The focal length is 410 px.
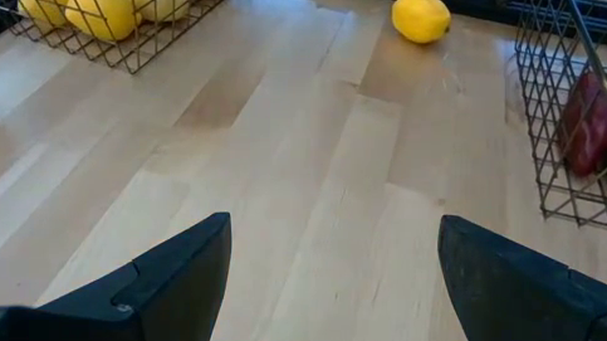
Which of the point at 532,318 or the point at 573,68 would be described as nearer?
the point at 532,318

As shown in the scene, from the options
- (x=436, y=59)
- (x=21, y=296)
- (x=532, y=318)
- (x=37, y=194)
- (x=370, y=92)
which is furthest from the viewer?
(x=436, y=59)

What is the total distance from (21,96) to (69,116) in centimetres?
5.7

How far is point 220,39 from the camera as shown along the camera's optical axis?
440 mm

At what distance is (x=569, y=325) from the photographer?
0.208 ft

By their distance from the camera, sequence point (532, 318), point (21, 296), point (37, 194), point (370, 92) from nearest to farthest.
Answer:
point (532, 318)
point (21, 296)
point (37, 194)
point (370, 92)

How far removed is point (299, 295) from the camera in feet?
0.861

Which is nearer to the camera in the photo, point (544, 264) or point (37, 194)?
point (544, 264)

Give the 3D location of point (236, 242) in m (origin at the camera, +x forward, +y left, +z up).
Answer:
(0.284, 0.047, -0.050)

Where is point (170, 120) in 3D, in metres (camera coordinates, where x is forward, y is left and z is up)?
(0.355, 0.118, 0.044)

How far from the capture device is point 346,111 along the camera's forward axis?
380 mm

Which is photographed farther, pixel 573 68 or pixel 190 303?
pixel 573 68

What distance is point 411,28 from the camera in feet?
1.447

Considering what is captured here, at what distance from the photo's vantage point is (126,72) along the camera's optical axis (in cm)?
39.3

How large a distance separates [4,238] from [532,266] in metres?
0.315

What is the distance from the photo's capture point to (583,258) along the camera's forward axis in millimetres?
297

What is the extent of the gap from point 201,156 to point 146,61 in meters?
0.147

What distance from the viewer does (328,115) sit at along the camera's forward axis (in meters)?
0.374

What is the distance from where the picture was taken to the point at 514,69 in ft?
1.459

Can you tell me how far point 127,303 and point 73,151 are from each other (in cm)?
31.1

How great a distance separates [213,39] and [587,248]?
1.284ft

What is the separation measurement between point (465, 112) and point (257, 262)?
0.817 feet

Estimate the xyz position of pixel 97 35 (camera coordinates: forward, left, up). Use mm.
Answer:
(406, 210, 137)
